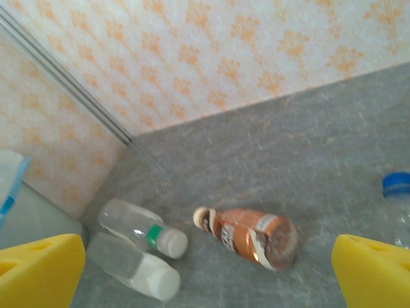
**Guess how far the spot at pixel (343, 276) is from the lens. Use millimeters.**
87 mm

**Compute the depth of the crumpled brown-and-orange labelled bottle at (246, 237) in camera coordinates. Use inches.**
11.2 in

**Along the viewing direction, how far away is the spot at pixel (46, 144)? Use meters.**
0.715 m

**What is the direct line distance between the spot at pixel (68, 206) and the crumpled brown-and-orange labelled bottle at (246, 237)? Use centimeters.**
65.1 cm

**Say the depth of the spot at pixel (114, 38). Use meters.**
0.595 m

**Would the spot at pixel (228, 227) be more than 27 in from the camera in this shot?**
no

